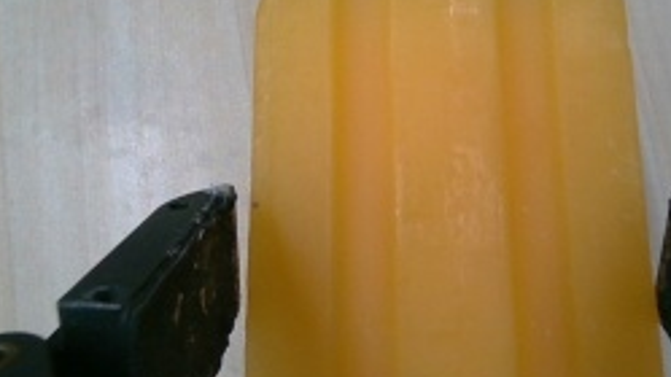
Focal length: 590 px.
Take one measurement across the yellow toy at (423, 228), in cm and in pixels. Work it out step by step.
True size ≈ 6.1 cm
Edges: (251, 228), (648, 228)
Size in pixels = 648 − 251 = 397 px
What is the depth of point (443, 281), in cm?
10.1
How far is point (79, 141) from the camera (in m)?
0.193
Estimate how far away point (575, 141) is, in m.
0.106
